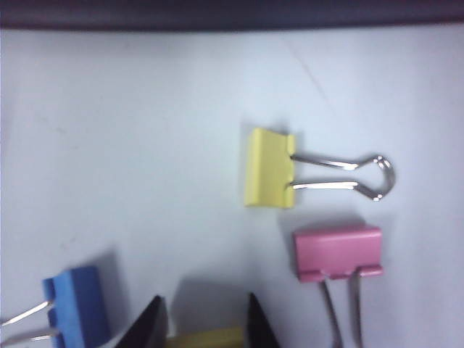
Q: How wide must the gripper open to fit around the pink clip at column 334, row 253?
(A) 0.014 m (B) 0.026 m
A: A
